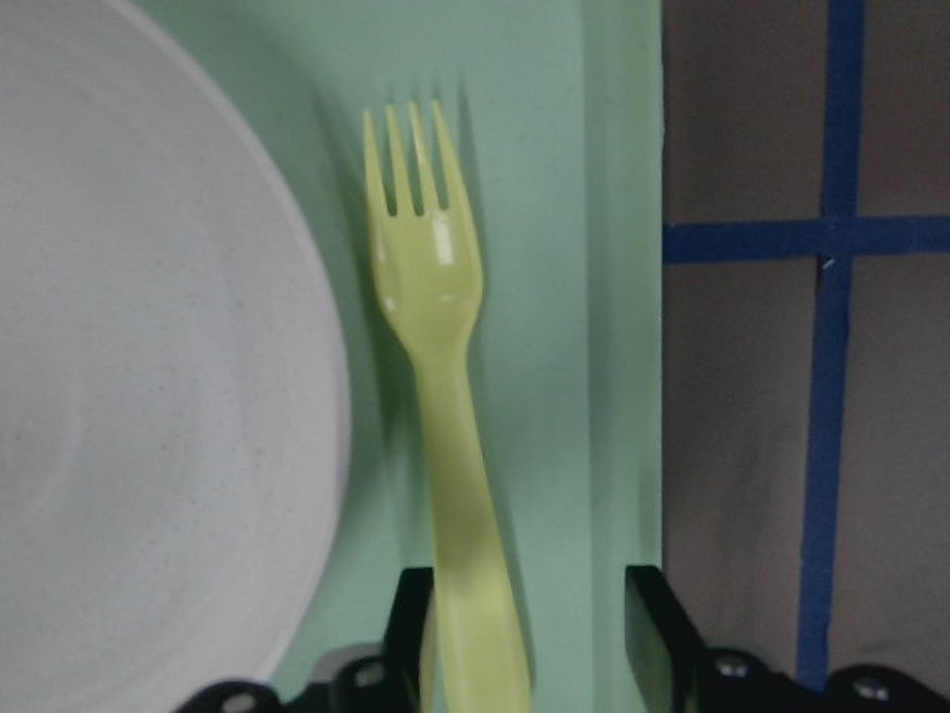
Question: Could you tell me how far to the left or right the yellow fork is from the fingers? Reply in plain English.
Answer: For the fingers to line up with the yellow fork, the hand should shift 2.4 cm to the left.

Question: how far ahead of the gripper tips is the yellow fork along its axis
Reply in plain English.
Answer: The gripper's remaining advance to be level with the yellow fork is 1.3 cm.

